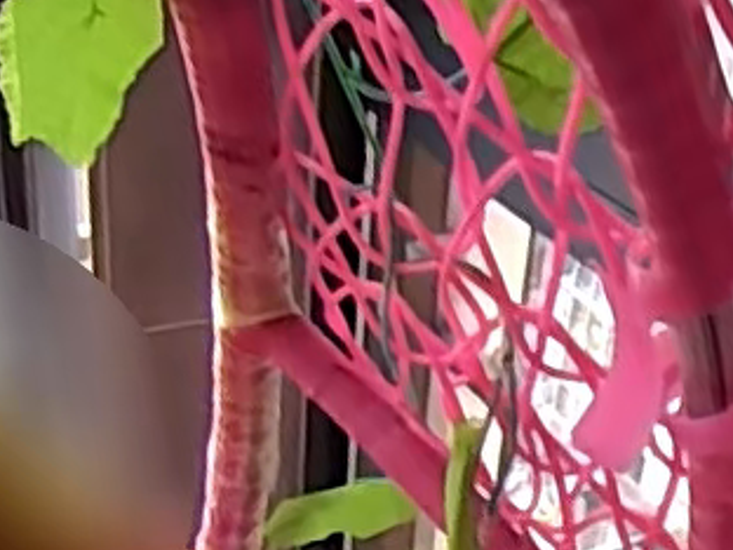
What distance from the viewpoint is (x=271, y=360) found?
53.5 cm

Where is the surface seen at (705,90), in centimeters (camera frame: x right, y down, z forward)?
(5.7, -3.1, 22.8)

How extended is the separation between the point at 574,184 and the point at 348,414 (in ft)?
0.656

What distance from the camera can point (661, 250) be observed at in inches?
10.25

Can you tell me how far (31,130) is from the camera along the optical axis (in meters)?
0.381

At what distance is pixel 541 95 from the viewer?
0.384 m

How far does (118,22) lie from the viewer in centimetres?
39.4

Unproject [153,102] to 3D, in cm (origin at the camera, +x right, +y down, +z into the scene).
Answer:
(-14.0, -11.3, 88.8)

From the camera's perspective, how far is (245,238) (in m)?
0.483

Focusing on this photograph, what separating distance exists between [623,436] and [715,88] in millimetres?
93

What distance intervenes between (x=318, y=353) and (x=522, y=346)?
0.418 ft

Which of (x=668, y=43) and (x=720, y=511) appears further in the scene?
(x=720, y=511)

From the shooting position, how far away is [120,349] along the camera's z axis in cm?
101.7

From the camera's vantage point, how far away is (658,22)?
0.692 feet

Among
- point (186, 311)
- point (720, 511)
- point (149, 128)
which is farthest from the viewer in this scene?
point (186, 311)

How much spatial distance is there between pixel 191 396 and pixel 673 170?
82.5 centimetres

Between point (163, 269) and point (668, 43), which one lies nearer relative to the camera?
point (668, 43)

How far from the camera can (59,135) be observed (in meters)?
0.393

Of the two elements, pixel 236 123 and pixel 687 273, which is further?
pixel 236 123

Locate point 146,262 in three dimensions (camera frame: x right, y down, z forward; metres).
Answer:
(-0.160, -0.009, 0.979)

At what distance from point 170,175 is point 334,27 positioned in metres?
0.554

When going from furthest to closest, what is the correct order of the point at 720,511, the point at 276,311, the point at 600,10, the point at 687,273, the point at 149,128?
1. the point at 149,128
2. the point at 276,311
3. the point at 720,511
4. the point at 687,273
5. the point at 600,10

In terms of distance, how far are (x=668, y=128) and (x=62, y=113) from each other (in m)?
0.213
